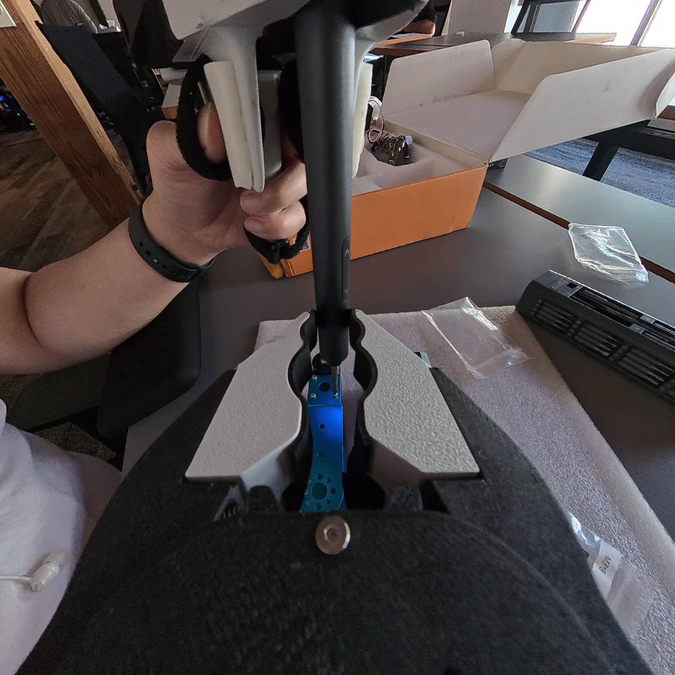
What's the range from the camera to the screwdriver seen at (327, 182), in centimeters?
Maybe 9.6 cm.
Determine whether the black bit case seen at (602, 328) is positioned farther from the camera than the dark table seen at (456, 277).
no
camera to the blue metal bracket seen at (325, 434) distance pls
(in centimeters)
16.8 cm or so.
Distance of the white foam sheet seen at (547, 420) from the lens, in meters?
Around 0.221 m.
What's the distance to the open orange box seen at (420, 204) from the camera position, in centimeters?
It's roughly 36.3 cm from the lens.
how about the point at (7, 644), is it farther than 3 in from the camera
yes
